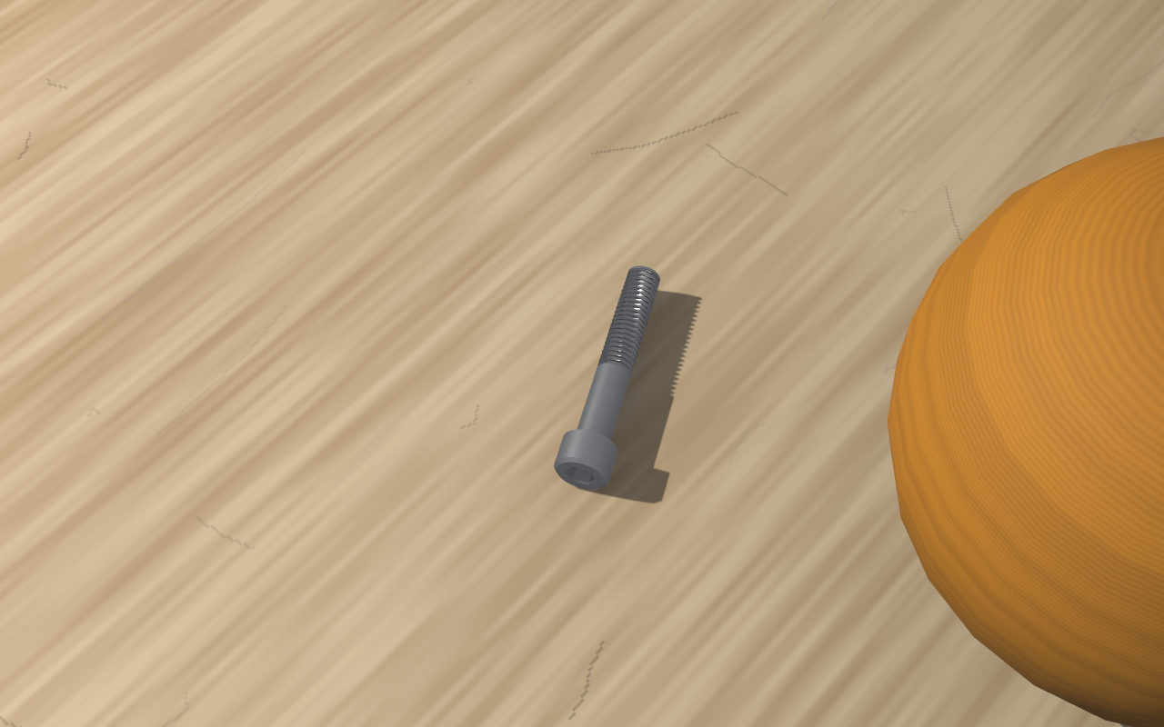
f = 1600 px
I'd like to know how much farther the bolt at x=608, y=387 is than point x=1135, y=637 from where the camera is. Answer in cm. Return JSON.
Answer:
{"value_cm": 6.7}
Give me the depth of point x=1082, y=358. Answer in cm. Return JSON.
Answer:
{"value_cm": 19.4}
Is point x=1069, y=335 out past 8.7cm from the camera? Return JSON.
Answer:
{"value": true}
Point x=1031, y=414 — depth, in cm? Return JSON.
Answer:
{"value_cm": 19.7}
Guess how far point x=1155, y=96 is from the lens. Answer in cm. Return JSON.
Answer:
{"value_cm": 31.1}
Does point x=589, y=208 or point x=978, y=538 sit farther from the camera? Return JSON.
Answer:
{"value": "point x=589, y=208"}
